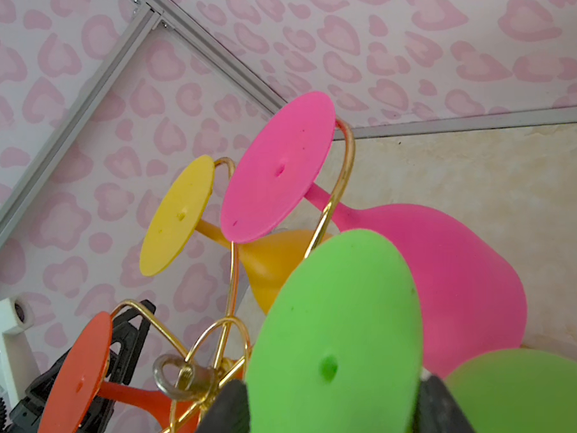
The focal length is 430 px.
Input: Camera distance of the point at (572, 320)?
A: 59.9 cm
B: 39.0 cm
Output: B
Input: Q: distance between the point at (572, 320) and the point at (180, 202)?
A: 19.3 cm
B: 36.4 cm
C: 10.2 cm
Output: B
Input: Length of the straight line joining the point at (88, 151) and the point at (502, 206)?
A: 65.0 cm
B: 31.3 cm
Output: A
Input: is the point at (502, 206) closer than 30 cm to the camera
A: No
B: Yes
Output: A
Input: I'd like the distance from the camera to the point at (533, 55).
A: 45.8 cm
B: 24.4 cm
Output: A
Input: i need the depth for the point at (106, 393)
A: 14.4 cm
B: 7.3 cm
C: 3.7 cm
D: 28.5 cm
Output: D
